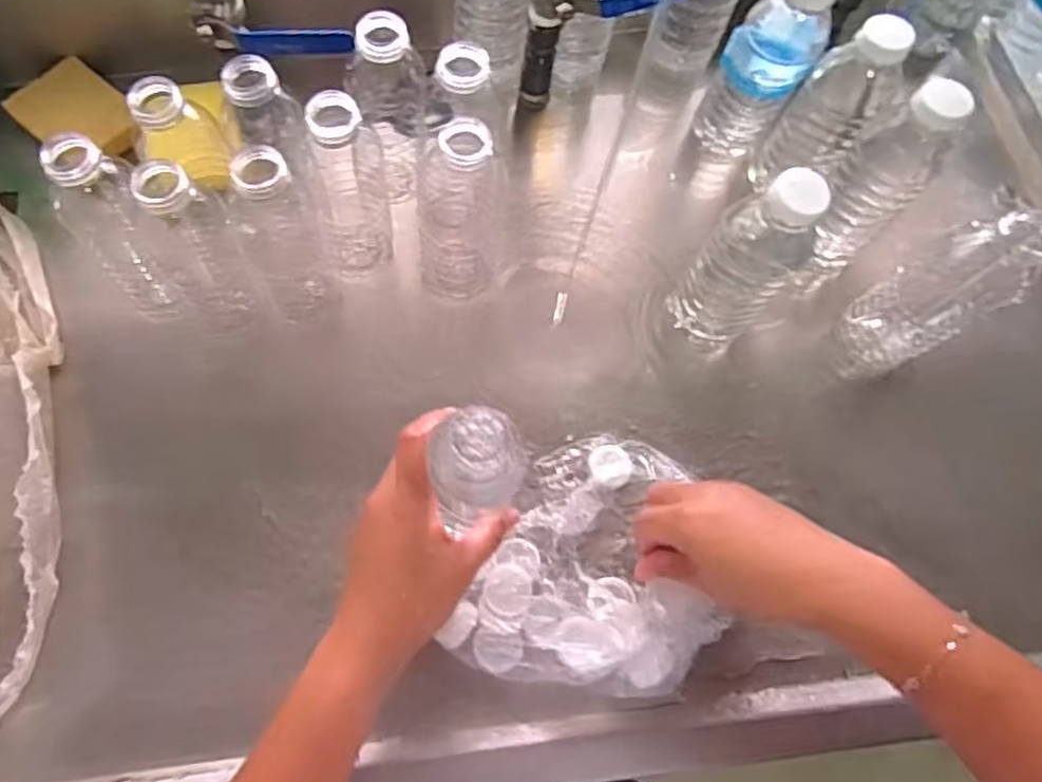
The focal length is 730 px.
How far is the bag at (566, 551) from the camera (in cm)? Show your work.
Opposite edges: (638, 439), (504, 680)
Physical size ≈ 18.2 cm
Size in pixels = √((638 - 504)² + (680 - 439)²) = 276 px
Depth = focal length · physical size / size in pixels = 730 · 18.2 / 276 = 48.1 cm
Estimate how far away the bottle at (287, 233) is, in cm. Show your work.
Opposite edges: (246, 148), (314, 317)
Physical size ≈ 12.7 cm
Size in pixels = √((314 - 246)² + (317 - 148)²) = 182 px
Depth = focal length · physical size / size in pixels = 730 · 12.7 / 182 = 50.9 cm
